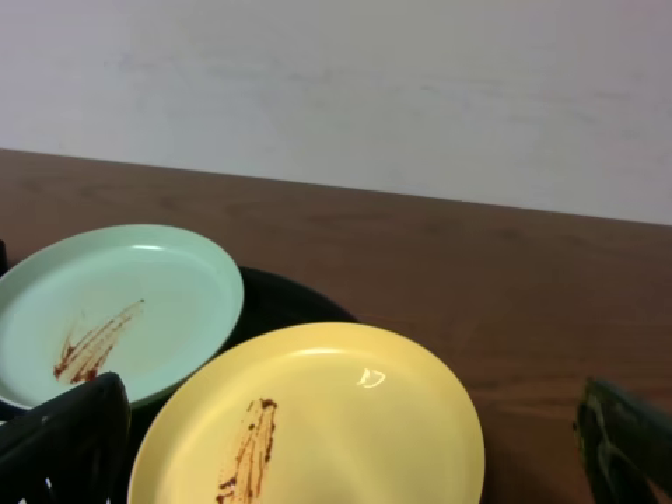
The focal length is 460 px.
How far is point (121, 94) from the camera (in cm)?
60.5
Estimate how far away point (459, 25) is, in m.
0.505
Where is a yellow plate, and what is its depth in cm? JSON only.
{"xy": [321, 419], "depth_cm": 27.5}
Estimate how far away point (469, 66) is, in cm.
52.4
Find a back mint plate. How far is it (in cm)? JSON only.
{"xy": [112, 329], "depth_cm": 33.1}
